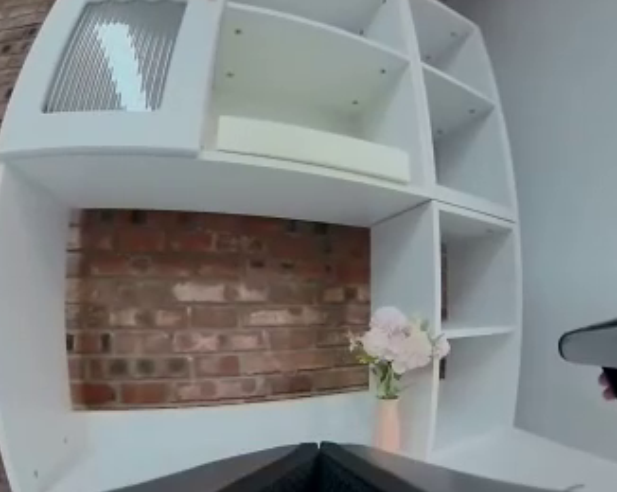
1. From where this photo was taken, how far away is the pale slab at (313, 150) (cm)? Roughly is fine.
approximately 44 cm
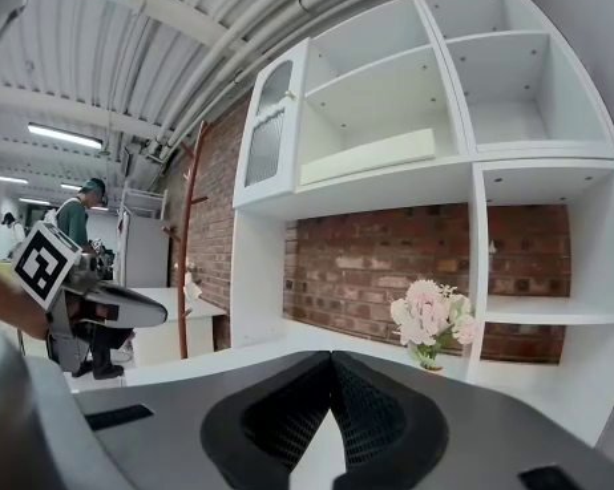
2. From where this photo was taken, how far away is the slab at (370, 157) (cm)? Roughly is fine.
approximately 38 cm
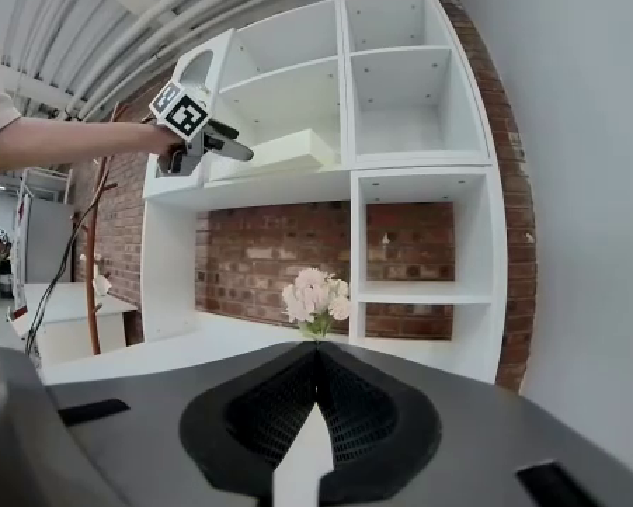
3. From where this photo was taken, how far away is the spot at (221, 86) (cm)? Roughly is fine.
approximately 54 cm
